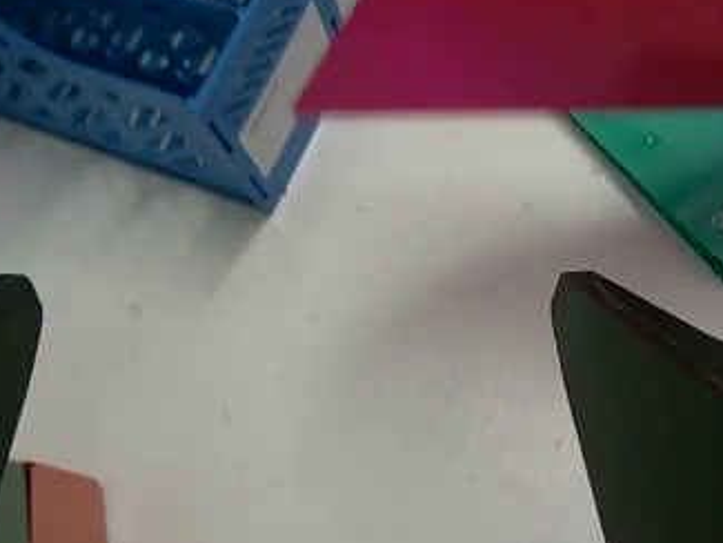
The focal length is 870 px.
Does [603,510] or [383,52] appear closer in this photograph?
[603,510]

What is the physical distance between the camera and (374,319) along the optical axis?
46.3 cm

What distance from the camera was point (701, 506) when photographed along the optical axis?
98 mm

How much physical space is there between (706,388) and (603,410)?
1.40 inches

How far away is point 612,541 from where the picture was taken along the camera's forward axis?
0.13 m

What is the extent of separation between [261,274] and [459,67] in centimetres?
22.8

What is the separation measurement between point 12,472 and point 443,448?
20.0cm

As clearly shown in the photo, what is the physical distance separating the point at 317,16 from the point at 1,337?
1.146 ft

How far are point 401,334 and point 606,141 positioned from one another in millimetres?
148

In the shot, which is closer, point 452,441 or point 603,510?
point 603,510

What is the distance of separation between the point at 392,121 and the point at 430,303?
4.37 inches

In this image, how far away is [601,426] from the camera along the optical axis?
13.1cm

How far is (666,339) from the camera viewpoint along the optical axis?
0.11m

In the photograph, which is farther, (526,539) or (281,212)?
(281,212)

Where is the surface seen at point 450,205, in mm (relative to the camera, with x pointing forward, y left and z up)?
(475, -48, 36)

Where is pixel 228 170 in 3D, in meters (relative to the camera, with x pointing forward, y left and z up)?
(0.438, 0.068, 0.052)

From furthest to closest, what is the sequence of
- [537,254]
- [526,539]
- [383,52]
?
1. [537,254]
2. [526,539]
3. [383,52]

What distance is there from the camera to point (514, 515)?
16.55 inches

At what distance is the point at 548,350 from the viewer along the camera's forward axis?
1.447 ft

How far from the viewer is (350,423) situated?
1.469 ft

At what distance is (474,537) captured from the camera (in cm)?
42.1

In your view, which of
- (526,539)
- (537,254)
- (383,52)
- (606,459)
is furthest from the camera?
(537,254)

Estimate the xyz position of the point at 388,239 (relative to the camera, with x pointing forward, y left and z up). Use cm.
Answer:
(47.5, -1.4, 1.8)
